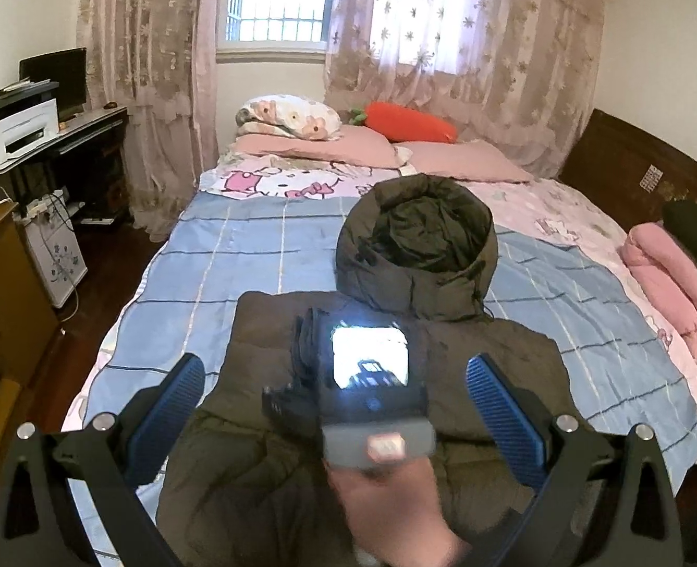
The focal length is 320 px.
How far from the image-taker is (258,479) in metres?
0.292

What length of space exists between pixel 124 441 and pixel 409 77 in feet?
5.577

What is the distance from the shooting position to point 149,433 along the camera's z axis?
0.225 ft

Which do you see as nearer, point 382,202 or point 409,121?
point 382,202

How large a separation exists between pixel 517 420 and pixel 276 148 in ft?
4.153

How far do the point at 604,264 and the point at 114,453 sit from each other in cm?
129.3

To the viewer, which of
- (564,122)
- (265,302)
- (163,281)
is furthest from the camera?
(564,122)

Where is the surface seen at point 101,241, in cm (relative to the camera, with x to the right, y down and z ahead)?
(-139.9, -21.5, 141.6)

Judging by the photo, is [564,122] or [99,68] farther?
[564,122]

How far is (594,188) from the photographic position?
1470 mm

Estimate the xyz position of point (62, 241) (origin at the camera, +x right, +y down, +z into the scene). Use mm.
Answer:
(-1226, -157, 960)

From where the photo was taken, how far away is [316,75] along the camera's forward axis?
4.409 ft

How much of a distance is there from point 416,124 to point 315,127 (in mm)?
547

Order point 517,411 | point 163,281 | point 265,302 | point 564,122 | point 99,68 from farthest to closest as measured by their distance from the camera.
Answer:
point 564,122
point 99,68
point 163,281
point 265,302
point 517,411

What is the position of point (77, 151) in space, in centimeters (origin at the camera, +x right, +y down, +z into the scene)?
(-137.0, -64.8, 108.7)

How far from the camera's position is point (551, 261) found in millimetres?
840

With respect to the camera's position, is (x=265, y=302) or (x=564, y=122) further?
(x=564, y=122)

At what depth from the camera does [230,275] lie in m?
0.626

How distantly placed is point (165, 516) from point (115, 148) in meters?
1.752

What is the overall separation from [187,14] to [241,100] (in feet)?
1.851

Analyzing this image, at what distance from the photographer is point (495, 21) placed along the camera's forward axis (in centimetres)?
111.6

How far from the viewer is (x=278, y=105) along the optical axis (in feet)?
3.688

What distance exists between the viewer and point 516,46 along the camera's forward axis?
1.211 m
